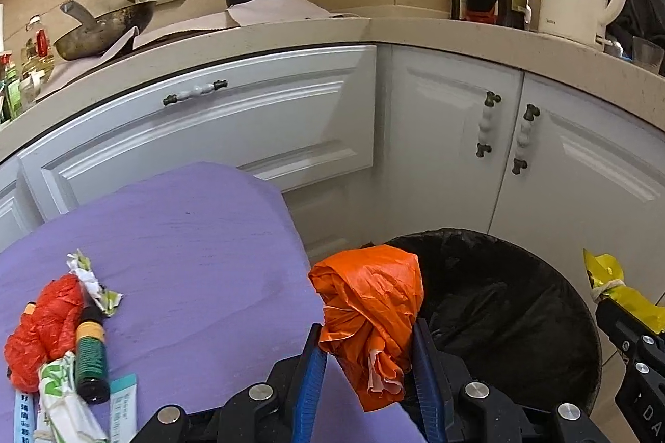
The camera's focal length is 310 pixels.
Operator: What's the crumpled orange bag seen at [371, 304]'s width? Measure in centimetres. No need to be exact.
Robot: Best guess: 3 centimetres.
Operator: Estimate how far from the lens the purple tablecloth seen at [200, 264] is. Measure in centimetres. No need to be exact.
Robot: About 21 centimetres from the camera.
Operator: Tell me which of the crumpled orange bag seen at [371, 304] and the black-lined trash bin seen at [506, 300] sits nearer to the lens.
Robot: That's the crumpled orange bag.
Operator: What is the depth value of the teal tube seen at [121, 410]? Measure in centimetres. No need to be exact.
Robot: That's 11 centimetres.
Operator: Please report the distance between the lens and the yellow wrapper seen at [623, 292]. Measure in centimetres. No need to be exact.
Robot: 14 centimetres, roughly.
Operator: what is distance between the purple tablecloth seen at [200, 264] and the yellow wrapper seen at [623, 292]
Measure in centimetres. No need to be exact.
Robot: I'd say 28 centimetres.
